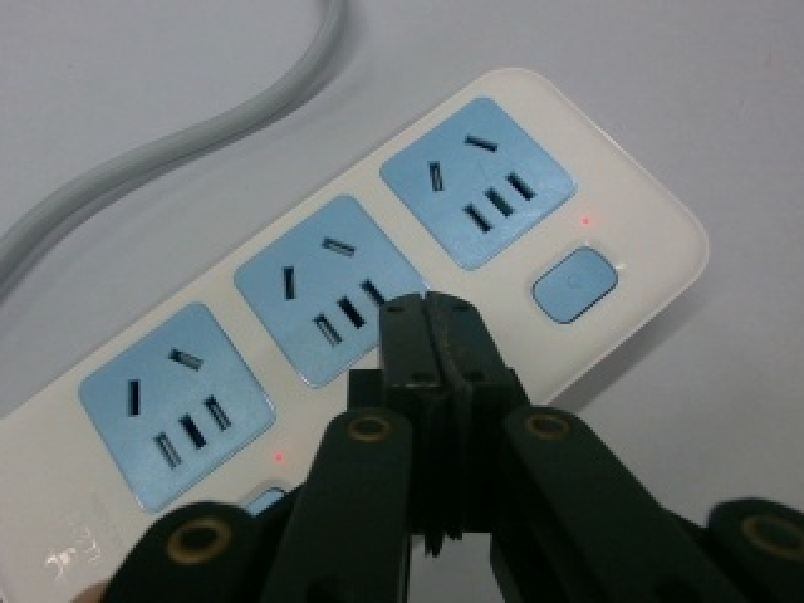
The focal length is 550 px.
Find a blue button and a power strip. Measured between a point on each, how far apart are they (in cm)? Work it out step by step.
Blue button: at (576, 282), depth ≈ 11.8 cm
Power strip: at (498, 209), depth ≈ 12.5 cm
Offset in the image plane ≈ 2.3 cm
Depth offset = 12.5 − 11.8 = 0.7 cm
Total distance = √(offset in the image plane² + depth offset²) = √(2.3² + 0.7²) = 2.4 cm
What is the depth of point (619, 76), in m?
0.169
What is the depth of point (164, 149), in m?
0.170
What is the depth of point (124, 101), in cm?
18.1
